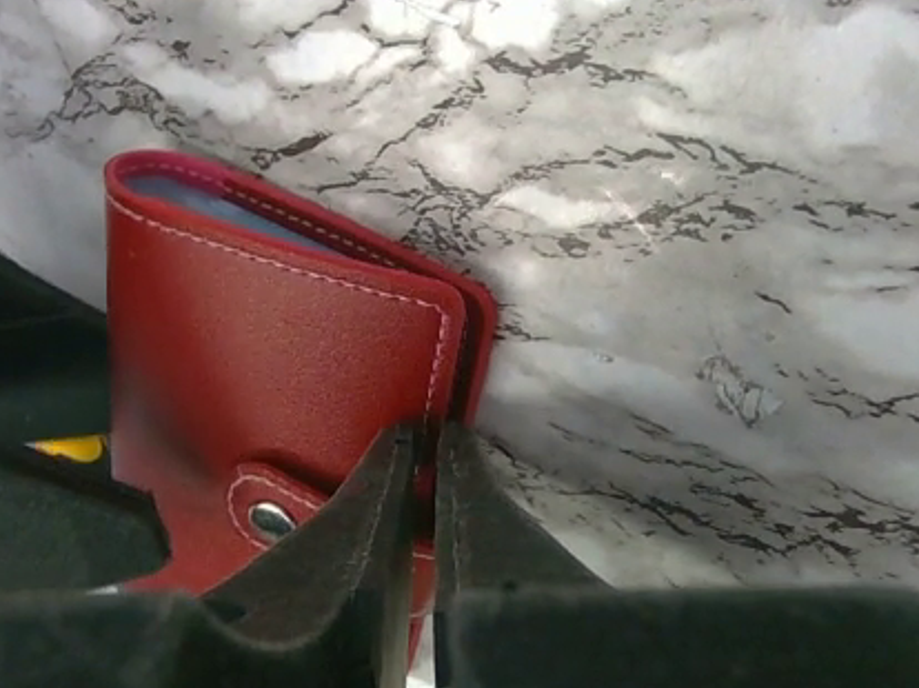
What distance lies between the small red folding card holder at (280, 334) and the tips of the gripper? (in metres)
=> 0.032 m
